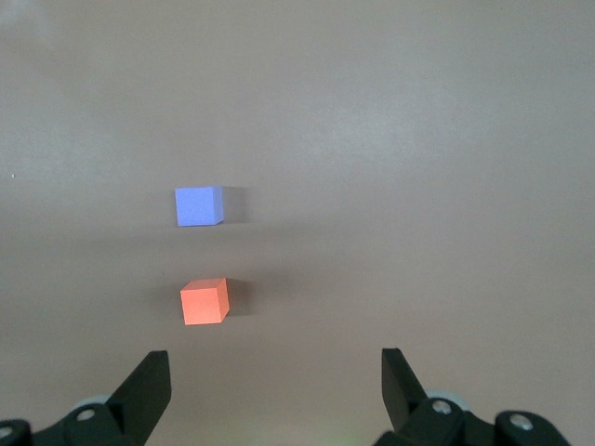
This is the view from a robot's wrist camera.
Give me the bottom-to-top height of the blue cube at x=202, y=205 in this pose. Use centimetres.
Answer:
6.5
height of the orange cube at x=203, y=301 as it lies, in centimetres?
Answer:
6.1
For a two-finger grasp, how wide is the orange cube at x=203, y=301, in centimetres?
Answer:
7.9
